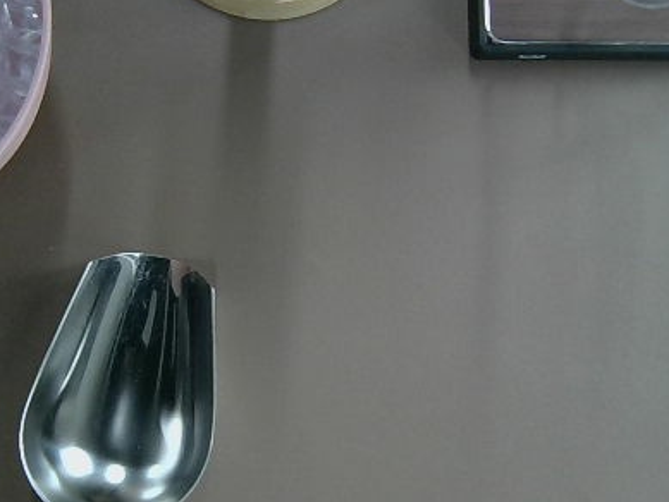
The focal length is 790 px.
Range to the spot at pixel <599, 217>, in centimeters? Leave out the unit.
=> 49.1
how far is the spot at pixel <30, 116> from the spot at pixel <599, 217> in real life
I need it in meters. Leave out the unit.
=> 0.327
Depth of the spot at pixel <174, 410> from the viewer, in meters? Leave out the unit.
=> 0.418
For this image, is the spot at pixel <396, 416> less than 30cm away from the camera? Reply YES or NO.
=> NO
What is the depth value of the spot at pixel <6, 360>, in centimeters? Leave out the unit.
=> 43.3
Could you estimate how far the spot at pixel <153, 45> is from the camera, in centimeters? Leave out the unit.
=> 46.0
